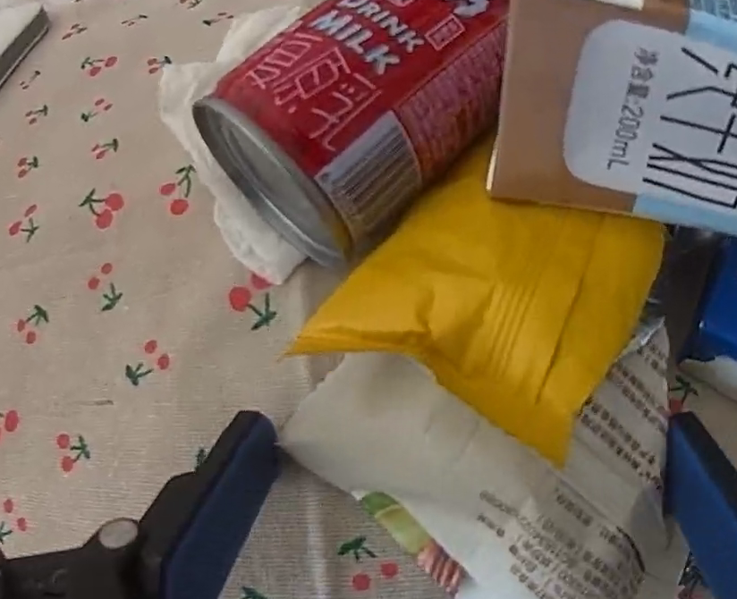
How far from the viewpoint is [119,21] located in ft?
0.717

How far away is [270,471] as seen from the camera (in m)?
0.115

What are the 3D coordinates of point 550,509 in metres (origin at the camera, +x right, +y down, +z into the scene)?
(0.033, 0.040, 0.093)

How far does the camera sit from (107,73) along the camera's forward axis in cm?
19.9

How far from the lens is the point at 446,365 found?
0.096 metres

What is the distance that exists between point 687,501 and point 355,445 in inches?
2.66

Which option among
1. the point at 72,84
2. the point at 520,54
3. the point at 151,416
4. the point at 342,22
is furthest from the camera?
the point at 72,84

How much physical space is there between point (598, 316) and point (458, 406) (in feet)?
0.105

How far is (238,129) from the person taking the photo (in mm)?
109

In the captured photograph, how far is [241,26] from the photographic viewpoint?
0.138 metres

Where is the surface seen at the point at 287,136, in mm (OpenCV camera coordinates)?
(-15, -30, 97)

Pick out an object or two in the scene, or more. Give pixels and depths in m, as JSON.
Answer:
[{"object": "white wrapper", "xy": [534, 535], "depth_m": 0.093}]

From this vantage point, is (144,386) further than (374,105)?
Yes

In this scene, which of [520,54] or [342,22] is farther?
[342,22]

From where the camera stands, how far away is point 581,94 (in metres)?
0.083

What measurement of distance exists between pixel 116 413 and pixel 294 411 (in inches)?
1.99

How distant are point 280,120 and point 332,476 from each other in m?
0.073

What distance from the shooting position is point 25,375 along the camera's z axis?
138 mm
